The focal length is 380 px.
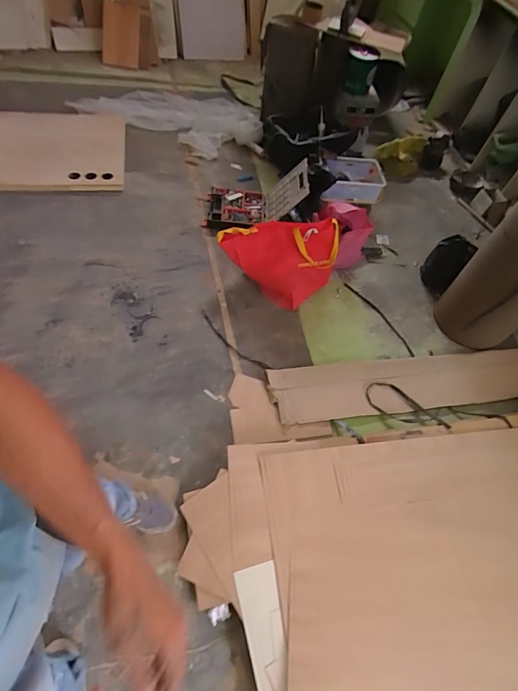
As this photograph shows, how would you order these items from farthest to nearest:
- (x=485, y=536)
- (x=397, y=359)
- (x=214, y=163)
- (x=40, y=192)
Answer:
(x=214, y=163), (x=40, y=192), (x=397, y=359), (x=485, y=536)

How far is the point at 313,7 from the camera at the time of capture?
2145 mm

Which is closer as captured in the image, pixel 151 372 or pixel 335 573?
pixel 335 573

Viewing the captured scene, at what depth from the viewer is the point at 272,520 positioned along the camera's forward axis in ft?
3.87

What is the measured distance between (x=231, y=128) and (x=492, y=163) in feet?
4.71

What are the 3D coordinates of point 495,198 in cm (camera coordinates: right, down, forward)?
(125.8, -78.1, 202.8)

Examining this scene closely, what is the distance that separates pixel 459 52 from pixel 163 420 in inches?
98.17

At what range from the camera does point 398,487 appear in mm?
1281

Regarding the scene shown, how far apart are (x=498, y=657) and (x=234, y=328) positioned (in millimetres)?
1346

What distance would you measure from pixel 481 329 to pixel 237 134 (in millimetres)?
1643

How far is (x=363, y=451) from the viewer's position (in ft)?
4.41

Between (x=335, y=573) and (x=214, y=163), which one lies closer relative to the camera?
(x=335, y=573)

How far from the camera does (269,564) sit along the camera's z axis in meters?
1.12

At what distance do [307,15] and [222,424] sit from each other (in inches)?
91.79

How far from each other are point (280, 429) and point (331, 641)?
2.116 ft

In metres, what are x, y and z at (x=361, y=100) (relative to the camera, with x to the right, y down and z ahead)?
(0.524, -1.251, 1.943)

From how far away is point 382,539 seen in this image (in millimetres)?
1174

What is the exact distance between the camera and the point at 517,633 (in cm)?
109.0

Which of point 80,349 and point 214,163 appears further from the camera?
point 214,163

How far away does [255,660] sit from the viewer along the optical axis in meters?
1.02

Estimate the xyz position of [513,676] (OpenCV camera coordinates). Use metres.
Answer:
(0.687, 0.895, 1.027)

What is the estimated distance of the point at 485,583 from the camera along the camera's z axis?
115.6 cm

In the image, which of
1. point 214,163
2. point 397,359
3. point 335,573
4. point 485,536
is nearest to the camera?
point 335,573
